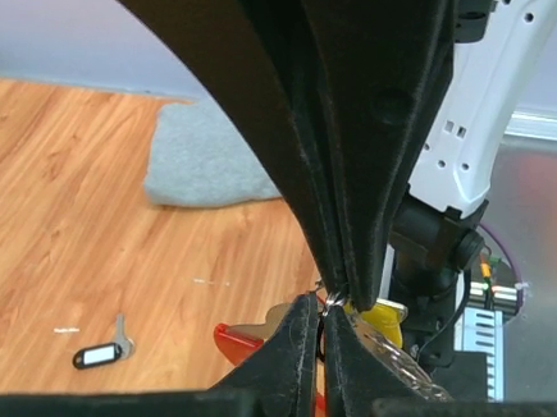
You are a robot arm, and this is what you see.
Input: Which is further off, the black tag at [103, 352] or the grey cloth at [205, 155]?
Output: the grey cloth
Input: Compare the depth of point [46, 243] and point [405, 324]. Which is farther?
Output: point [46, 243]
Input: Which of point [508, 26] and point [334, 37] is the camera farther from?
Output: point [508, 26]
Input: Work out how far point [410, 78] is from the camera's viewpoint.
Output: 3.4 in
